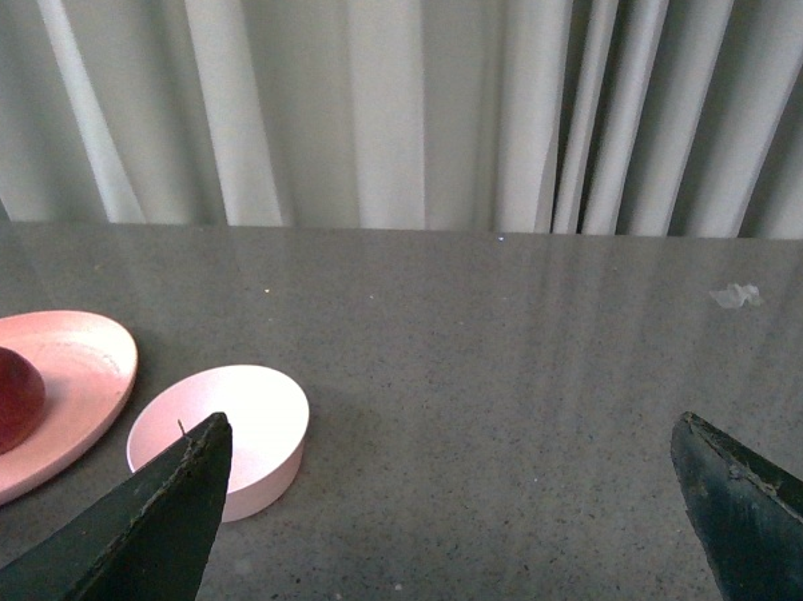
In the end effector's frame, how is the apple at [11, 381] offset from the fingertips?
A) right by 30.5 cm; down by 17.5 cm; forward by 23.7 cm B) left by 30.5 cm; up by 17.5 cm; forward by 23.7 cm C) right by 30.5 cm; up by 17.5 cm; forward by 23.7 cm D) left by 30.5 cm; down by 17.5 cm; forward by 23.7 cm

D

